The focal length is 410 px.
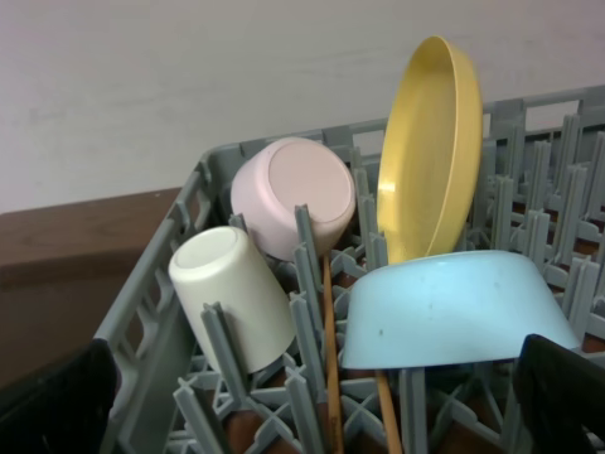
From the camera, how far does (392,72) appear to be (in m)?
0.54

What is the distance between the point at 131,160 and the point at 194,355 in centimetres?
40.4

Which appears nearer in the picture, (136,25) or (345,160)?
(345,160)

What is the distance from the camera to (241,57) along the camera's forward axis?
53.8 centimetres

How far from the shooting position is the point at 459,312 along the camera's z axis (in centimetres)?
17.4

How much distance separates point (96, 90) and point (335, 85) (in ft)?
1.09

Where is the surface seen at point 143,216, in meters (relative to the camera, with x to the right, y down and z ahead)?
(-0.223, -0.015, 0.574)

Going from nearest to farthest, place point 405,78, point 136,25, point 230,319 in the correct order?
point 230,319, point 405,78, point 136,25

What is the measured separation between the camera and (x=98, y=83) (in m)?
0.56

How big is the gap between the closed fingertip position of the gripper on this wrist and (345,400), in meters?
0.17

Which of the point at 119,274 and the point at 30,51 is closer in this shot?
the point at 119,274

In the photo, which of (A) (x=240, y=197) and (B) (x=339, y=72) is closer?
(A) (x=240, y=197)

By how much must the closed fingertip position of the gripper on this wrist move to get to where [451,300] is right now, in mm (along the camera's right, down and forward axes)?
(64, -2, 81)

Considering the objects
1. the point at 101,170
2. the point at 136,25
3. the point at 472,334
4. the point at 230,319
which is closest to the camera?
the point at 472,334

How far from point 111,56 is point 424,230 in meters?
0.47

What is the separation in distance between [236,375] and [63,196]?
53.6cm

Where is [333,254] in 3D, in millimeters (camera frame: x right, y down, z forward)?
(29, 25, 377)

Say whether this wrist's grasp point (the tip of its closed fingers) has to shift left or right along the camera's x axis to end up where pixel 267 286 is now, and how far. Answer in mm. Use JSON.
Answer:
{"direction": "left", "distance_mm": 24}

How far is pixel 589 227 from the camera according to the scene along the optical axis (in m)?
0.35

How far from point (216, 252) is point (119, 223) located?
0.36 meters

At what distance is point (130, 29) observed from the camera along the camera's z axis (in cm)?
52.5

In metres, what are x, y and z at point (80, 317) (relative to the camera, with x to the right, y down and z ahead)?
(-0.219, 0.089, 0.403)

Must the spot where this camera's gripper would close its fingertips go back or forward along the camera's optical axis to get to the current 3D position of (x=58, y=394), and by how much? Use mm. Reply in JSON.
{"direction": "back", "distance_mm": 20}

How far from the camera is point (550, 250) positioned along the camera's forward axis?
346 millimetres

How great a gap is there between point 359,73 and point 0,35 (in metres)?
0.48

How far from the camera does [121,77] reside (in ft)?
1.82

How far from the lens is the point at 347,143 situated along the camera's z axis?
45.6 cm
